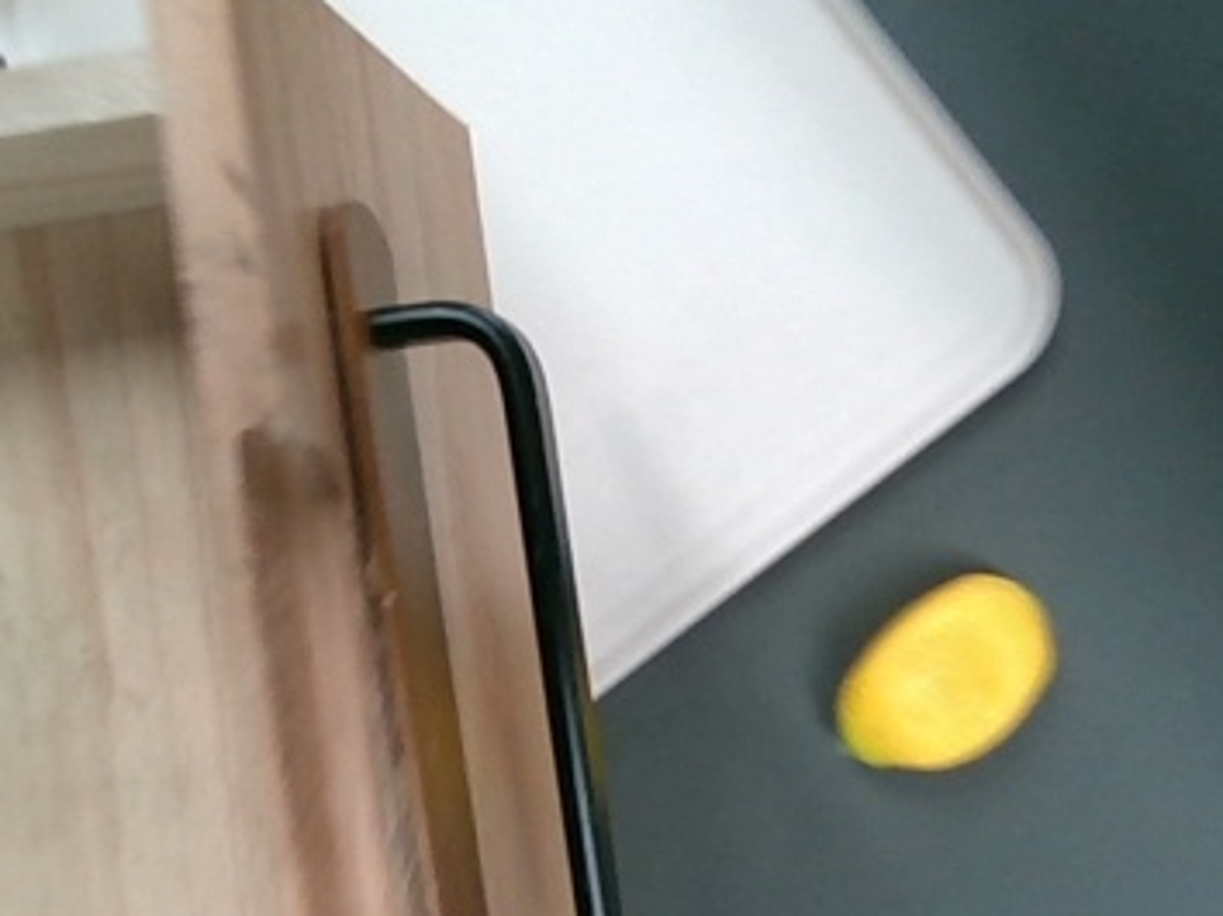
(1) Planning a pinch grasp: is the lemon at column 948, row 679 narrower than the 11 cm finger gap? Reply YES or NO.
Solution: YES
